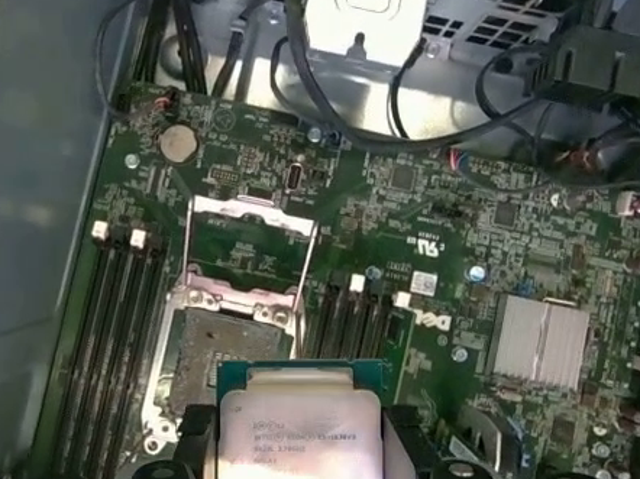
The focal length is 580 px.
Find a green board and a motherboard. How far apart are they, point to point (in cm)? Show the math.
Green board: at (404, 226), depth: about 30.9 cm
Motherboard: at (246, 238), depth: about 31.0 cm
Gap across the image: about 8.5 cm
Depth gap = 31.0 - 30.9 = 0.1 cm
Distance = sqrt(gap across the image^2 + depth gap^2) = sqrt(8.5^2 + 0.1^2) = 8.5 cm
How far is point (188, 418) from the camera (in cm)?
14.3
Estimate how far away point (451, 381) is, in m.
0.303
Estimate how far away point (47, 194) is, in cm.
26.1
